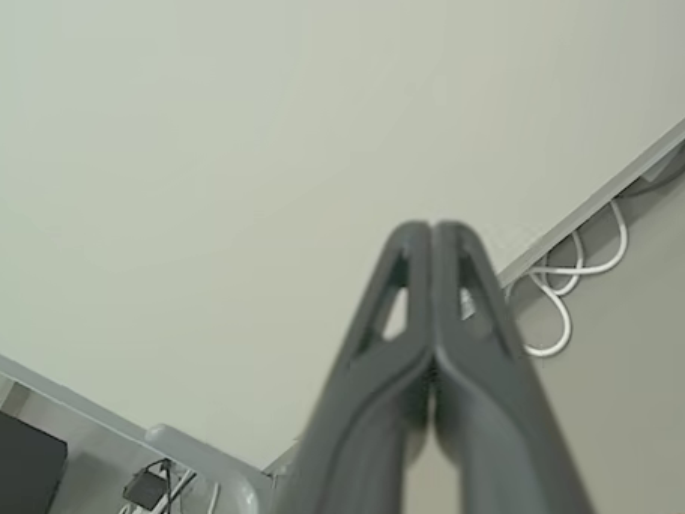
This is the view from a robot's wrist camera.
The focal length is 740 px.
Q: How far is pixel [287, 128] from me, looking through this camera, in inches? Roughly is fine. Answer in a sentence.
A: The estimated depth of pixel [287, 128] from the camera is 30 in.
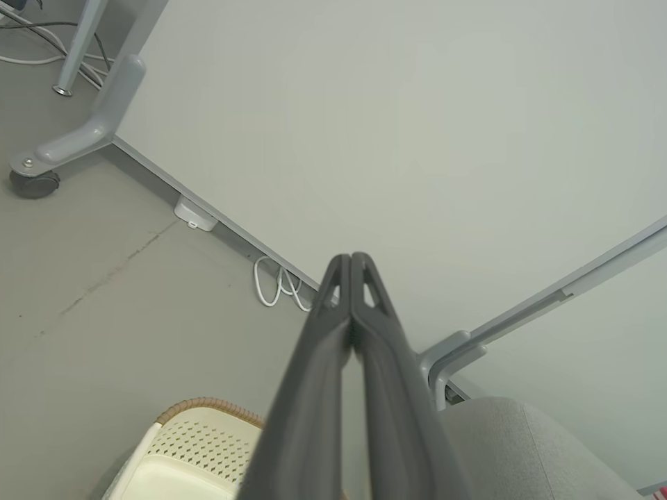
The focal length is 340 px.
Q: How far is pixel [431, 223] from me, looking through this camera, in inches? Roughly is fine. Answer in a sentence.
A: The estimated depth of pixel [431, 223] from the camera is 29 in.
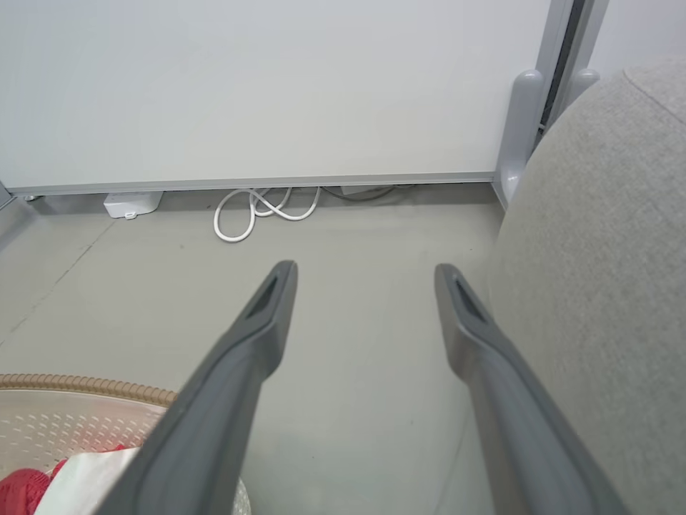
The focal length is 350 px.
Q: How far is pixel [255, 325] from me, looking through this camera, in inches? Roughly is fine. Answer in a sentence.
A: The estimated depth of pixel [255, 325] from the camera is 3 in.
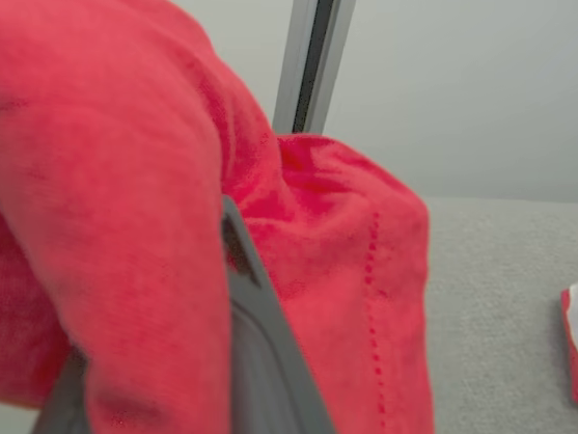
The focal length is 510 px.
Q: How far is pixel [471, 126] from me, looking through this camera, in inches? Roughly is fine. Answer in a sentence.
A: The estimated depth of pixel [471, 126] from the camera is 30 in.
